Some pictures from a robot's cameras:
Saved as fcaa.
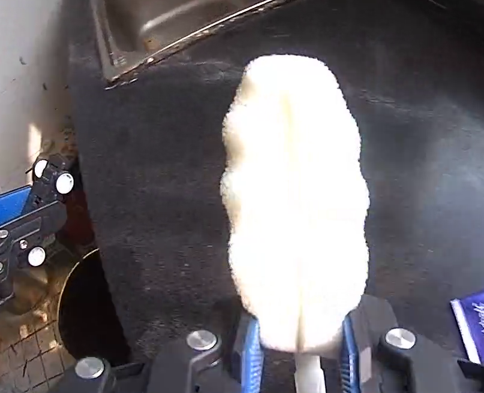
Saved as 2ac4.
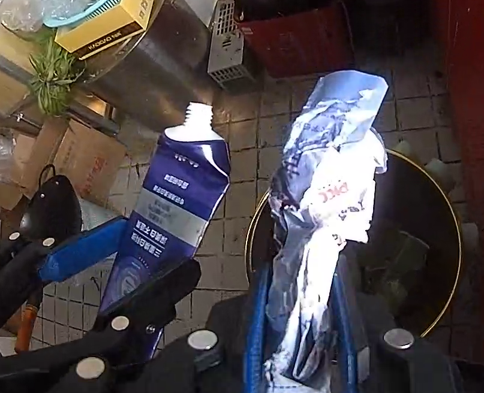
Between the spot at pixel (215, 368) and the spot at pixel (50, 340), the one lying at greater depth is the spot at pixel (50, 340).
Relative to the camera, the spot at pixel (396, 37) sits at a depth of 848 millimeters.
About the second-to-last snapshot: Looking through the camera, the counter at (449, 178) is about 281 millimeters away.
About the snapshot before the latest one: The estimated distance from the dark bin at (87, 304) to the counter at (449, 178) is 700 millimeters.
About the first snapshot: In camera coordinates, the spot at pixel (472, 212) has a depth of 260 millimeters.
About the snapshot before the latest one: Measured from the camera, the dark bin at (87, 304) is 699 millimeters away.
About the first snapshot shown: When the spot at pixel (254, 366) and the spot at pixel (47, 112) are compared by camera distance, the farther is the spot at pixel (47, 112).
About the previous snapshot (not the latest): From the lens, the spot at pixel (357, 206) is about 91 millimeters away.
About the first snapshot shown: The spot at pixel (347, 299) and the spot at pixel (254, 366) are 29 millimeters apart.
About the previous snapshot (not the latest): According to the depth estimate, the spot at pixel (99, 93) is 478 millimeters from the camera.
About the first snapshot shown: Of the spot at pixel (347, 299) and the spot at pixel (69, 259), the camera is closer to the spot at pixel (347, 299).
